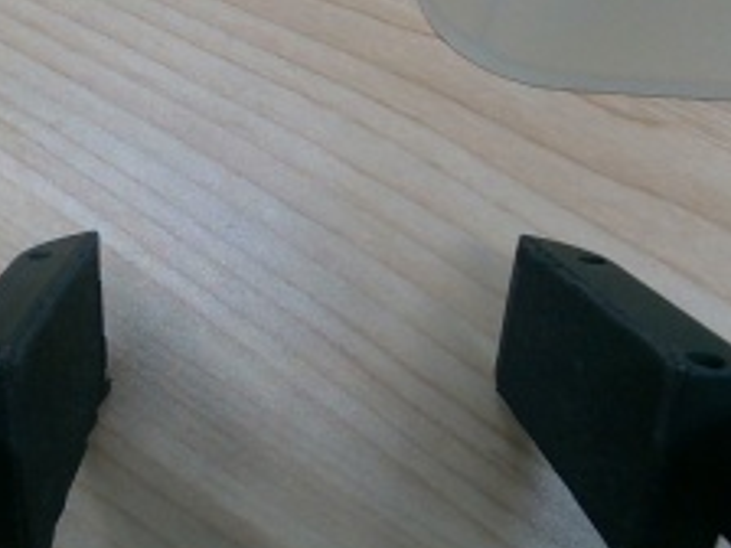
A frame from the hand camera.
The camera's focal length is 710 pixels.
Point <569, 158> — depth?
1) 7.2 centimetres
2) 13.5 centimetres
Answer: 2
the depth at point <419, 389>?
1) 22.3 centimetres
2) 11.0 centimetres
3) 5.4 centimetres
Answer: 2
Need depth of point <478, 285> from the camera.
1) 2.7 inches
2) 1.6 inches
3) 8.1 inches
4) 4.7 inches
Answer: 4
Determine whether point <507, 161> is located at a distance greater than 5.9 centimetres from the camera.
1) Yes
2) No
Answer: 1
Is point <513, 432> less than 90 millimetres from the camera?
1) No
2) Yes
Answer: 1
